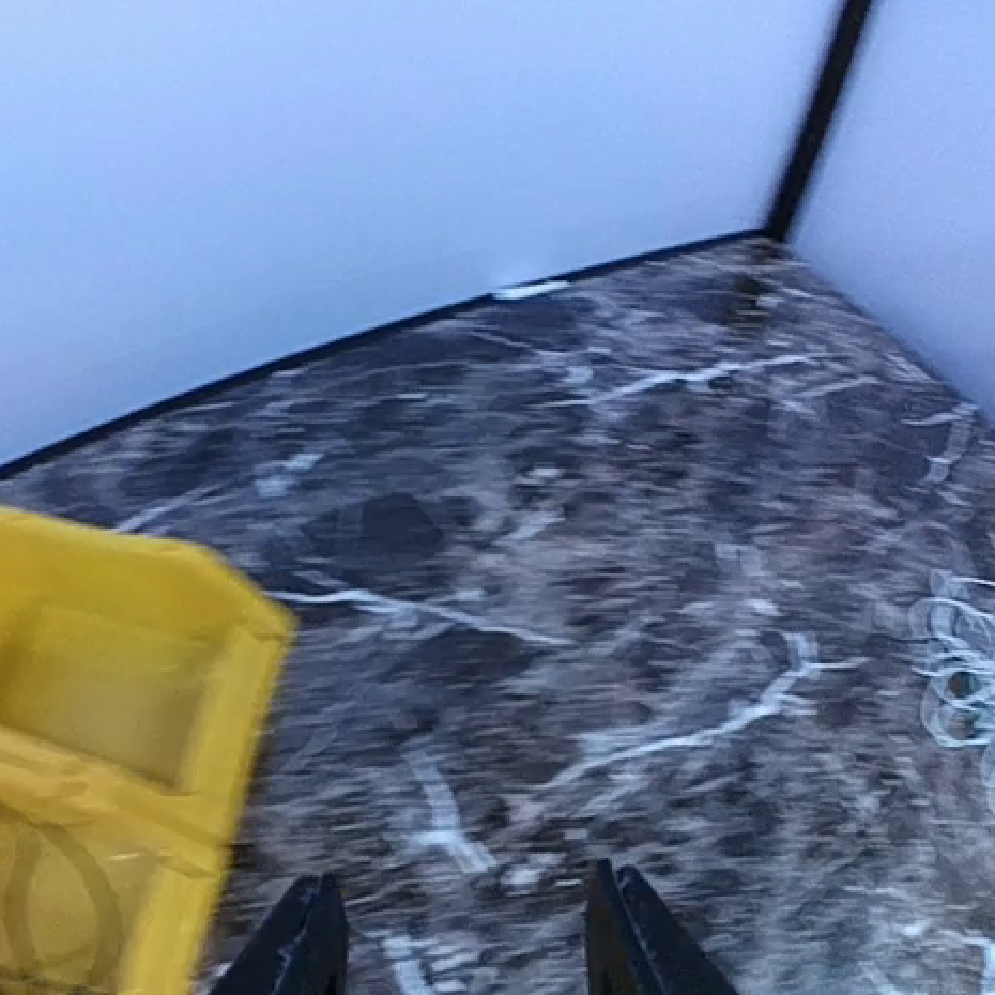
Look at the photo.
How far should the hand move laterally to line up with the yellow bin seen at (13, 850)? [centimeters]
Compared with the fingertips, the yellow bin seen at (13, 850) sits off to the side by 22.0 centimeters left.

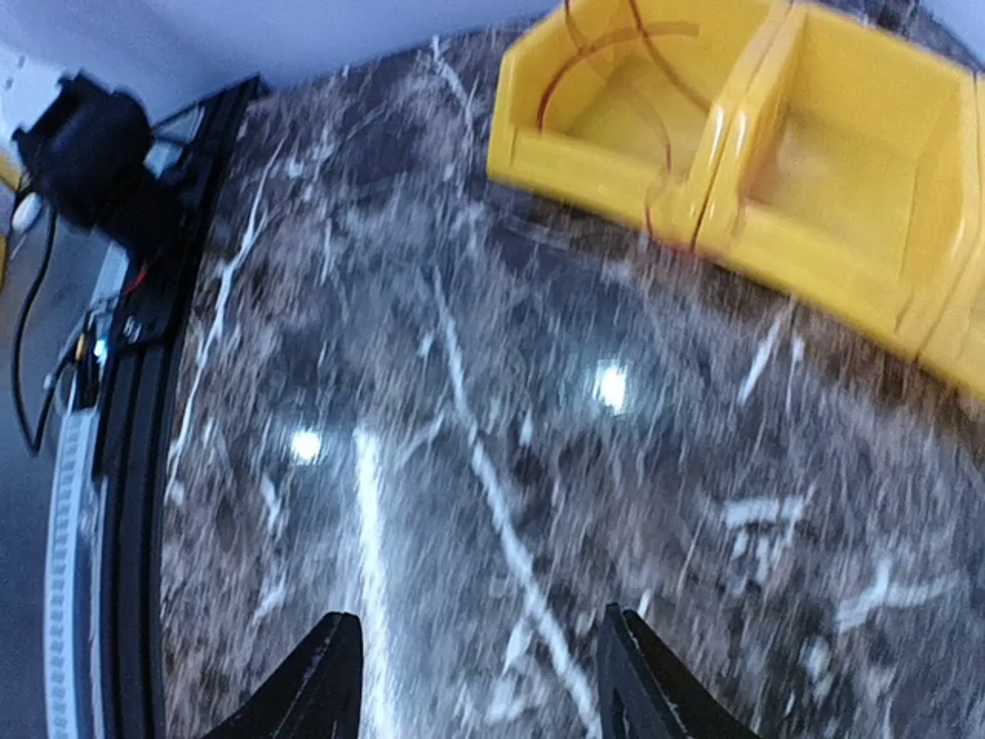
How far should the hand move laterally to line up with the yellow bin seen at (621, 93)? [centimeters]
Compared with the fingertips, the yellow bin seen at (621, 93) sits off to the side by 9.5 centimeters right.

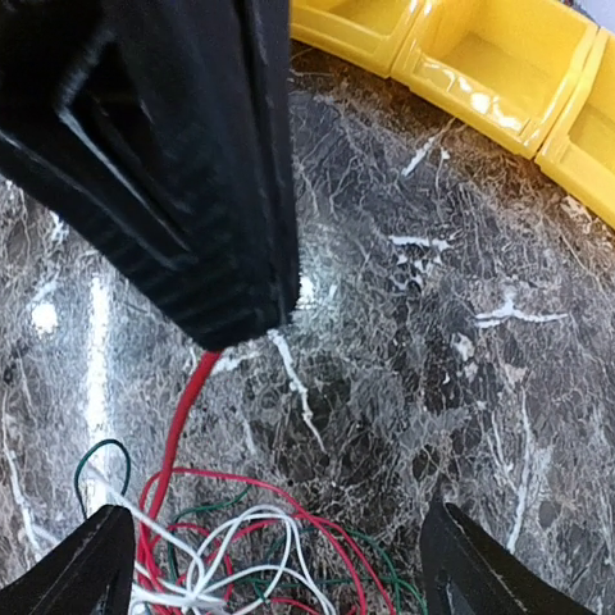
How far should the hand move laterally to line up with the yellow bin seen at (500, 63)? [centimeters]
Compared with the fingertips, the yellow bin seen at (500, 63) sits off to the side by 20.7 centimeters right.

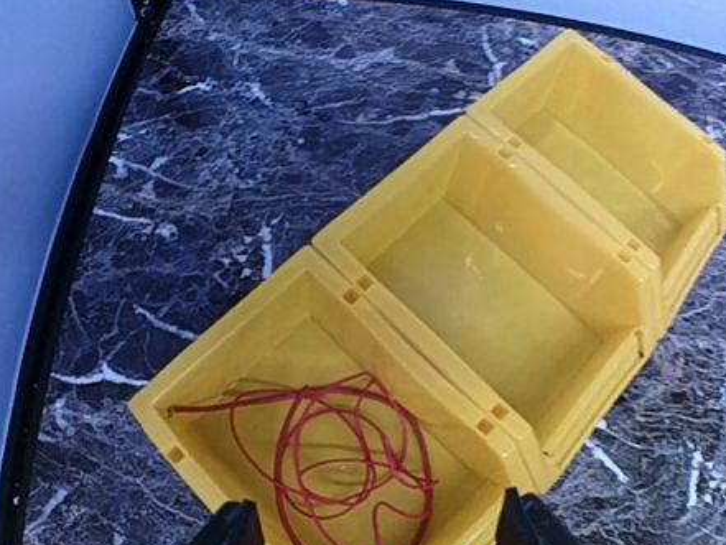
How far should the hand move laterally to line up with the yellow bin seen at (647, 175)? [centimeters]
Compared with the fingertips, the yellow bin seen at (647, 175) sits off to the side by 20.1 centimeters right.

